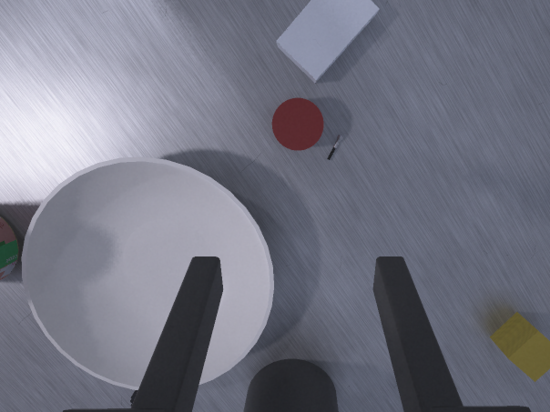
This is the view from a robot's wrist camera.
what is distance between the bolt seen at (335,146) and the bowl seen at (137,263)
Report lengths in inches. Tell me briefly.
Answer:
Close to 7.3 inches.
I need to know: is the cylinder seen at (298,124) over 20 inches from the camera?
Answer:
no
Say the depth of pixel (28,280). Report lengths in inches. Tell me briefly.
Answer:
The depth is 11.8 inches.
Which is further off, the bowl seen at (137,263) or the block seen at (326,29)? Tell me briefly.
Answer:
Probably the bowl.
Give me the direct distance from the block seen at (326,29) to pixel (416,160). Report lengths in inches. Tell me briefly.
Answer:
Around 4.7 inches, point to point.
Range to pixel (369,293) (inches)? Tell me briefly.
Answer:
Its depth is about 13.2 inches.
